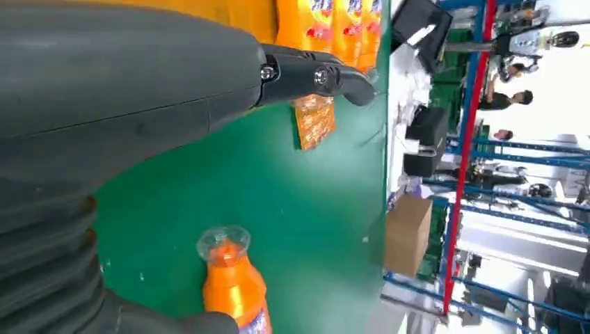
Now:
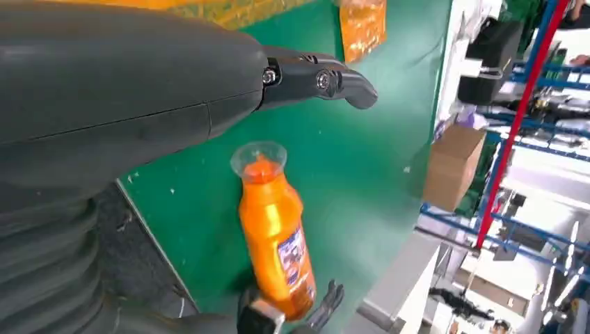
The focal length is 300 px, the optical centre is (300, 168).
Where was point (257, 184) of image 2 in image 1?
[221, 267]
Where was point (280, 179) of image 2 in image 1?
[243, 261]
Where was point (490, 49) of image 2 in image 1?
[425, 131]
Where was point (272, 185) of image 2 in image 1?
[235, 267]
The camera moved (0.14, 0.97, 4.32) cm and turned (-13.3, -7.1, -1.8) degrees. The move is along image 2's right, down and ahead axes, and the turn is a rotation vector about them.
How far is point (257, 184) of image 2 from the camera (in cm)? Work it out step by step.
In image 1: (221, 267)
Lens distortion: small
Corrected for the turn = (221, 267) rotated by (13.3, 7.1, 1.8) degrees = (261, 191)
Shift in y = 191 − 184 = 7 px, too small to triangulate
Depth ≈ 35.2 cm
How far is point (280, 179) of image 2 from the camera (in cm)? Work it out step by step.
In image 1: (243, 261)
Lens distortion: small
Corrected for the turn = (243, 261) rotated by (13.3, 7.1, 1.8) degrees = (281, 187)
Shift in y = 187 − 179 = 8 px, too small to triangulate
Depth ≈ 36.5 cm
